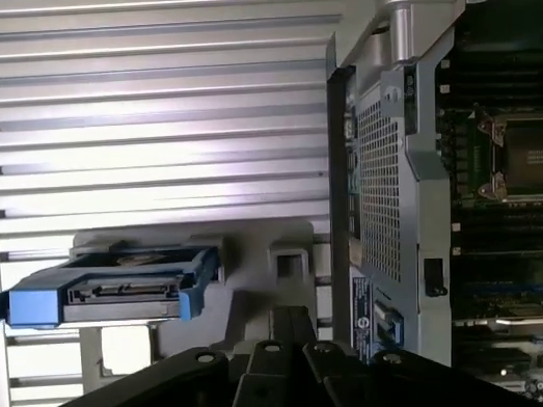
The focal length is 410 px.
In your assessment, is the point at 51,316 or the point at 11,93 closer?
the point at 51,316

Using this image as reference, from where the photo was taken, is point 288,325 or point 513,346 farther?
point 513,346

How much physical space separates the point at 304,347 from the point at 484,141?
0.996ft

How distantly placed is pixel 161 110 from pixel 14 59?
0.144m

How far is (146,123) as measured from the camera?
0.371 meters

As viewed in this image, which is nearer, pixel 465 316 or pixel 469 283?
pixel 465 316

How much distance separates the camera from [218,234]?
37.5 centimetres

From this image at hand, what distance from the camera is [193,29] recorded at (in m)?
0.370

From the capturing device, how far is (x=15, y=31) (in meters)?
0.365

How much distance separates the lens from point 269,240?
37.7 cm

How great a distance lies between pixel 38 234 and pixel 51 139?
8.8cm

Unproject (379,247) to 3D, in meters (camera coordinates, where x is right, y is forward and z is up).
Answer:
(0.072, 0.276, -0.029)

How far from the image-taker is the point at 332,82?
358mm

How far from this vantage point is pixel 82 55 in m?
0.368

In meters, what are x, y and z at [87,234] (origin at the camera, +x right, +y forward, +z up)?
(-0.169, 0.371, -0.028)

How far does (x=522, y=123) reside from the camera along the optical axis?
358 mm

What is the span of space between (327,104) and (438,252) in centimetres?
19.6

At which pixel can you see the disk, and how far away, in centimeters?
(119, 289), 22.4 centimeters
